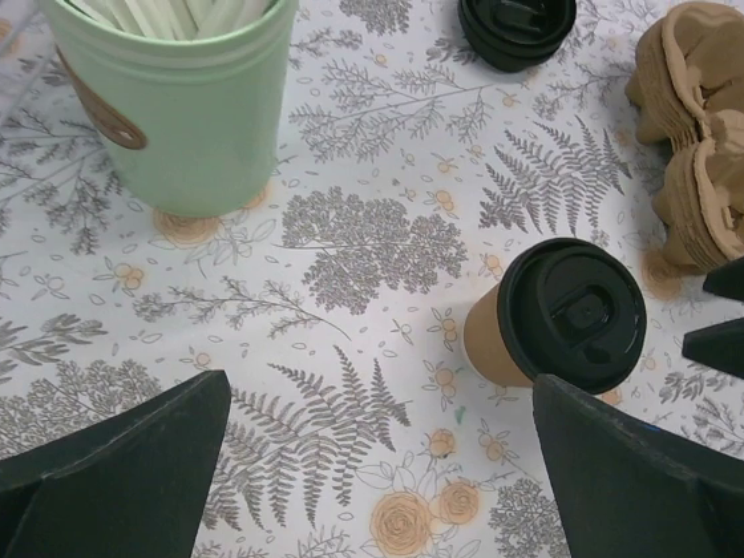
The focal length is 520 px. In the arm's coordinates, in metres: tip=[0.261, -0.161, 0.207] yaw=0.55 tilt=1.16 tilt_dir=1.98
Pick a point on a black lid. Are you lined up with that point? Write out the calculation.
Black lid: at (514, 33)
Spot straight below the gripper: (291, 428)
Error right in the picture: about 0.154 m
Error up in the picture: about 0.306 m
Picture right, in the arm's axes = (cos(yaw), sin(yaw)) = (cos(0.55), sin(0.55)) = (0.853, 0.523)
Picture up, in the arm's axes = (-sin(yaw), cos(yaw)) = (-0.523, 0.853)
Move = error right * picture right + error up * picture up = 0.154 * (0.853, 0.523) + 0.306 * (-0.523, 0.853) = (-0.029, 0.342) m
New position = tip + move = (0.261, -0.161) + (-0.029, 0.342) = (0.232, 0.181) m
Distance to move = sqrt((-0.029)^2 + 0.342^2) = 0.343 m
Lined up (within 0.02 m)? 0.343 >= 0.02, so no
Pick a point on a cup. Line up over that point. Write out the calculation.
Cup: at (184, 112)
Spot straight below the gripper: (291, 428)
Error right in the picture: about -0.070 m
Error up in the picture: about 0.127 m
Picture right, in the arm's axes = (cos(yaw), sin(yaw)) = (cos(0.55), sin(0.55)) = (0.853, 0.523)
Picture up, in the arm's axes = (-sin(yaw), cos(yaw)) = (-0.523, 0.853)
Move = error right * picture right + error up * picture up = -0.070 * (0.853, 0.523) + 0.127 * (-0.523, 0.853) = (-0.126, 0.072) m
New position = tip + move = (0.261, -0.161) + (-0.126, 0.072) = (0.135, -0.089) m
Distance to move = sqrt((-0.126)^2 + 0.072^2) = 0.145 m
Lined up to begin with (within 0.02 m)? 0.145 >= 0.02, so no
